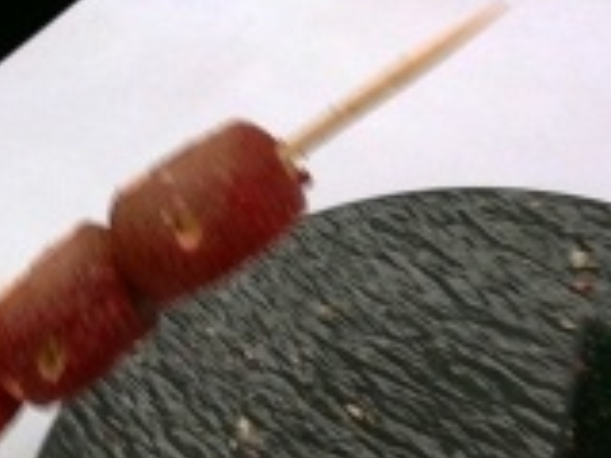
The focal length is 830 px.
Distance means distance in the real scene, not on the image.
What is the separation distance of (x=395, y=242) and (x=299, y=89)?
0.144 metres

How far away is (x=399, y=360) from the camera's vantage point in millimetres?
246

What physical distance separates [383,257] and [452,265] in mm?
21

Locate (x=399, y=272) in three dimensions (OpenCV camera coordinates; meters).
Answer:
(0.028, 0.014, 0.266)

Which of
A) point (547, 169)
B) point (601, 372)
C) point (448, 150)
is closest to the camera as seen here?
point (601, 372)

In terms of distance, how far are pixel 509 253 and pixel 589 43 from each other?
0.136 meters

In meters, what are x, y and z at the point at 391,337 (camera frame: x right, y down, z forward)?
(0.024, 0.033, 0.253)

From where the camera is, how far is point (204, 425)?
24.6 centimetres

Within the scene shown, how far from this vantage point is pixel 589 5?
14.76 inches

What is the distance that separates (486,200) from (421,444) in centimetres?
8.4

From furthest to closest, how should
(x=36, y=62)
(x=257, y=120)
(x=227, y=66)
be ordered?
(x=36, y=62)
(x=227, y=66)
(x=257, y=120)

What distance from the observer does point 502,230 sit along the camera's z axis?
0.263 m

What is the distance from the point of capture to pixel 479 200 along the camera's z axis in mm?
272

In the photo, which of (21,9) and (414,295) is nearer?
(414,295)

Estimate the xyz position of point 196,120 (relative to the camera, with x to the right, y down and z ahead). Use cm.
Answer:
(-5.4, -5.3, 40.6)

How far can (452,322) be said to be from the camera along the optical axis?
250 millimetres

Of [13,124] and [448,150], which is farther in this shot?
[13,124]

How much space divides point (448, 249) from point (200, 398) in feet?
0.290

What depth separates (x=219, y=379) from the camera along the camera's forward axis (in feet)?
0.839

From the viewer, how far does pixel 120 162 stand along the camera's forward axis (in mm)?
397

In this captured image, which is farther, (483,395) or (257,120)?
(257,120)

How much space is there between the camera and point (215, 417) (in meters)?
0.246

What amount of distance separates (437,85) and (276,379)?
0.551 feet
